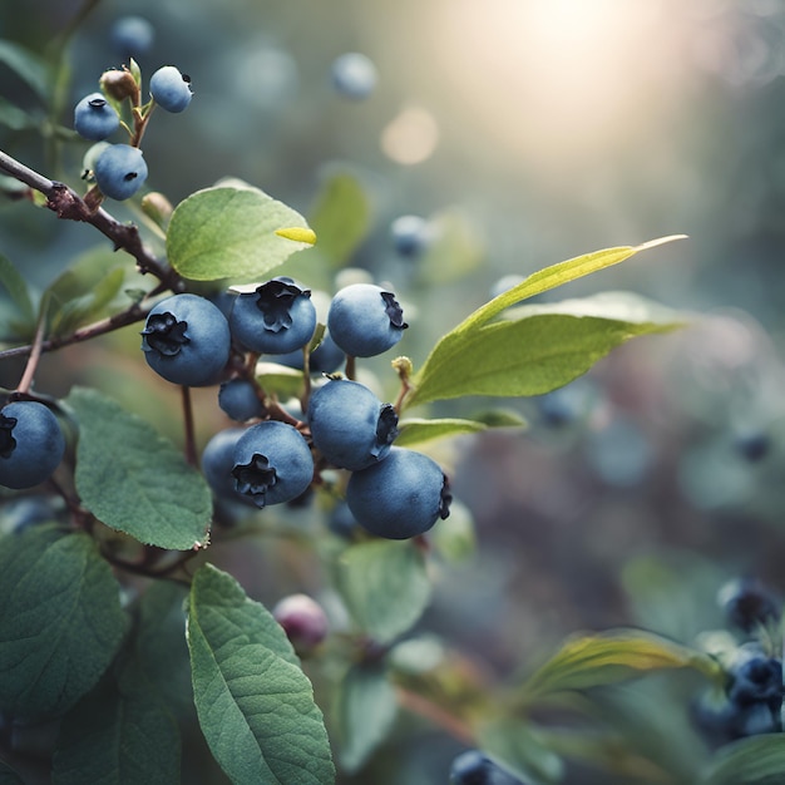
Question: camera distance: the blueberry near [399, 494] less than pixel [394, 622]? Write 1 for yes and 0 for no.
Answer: 1

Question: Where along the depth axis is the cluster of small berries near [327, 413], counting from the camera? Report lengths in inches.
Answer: 6.2 inches

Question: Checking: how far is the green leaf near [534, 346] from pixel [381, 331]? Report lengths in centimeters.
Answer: 2.4 centimeters

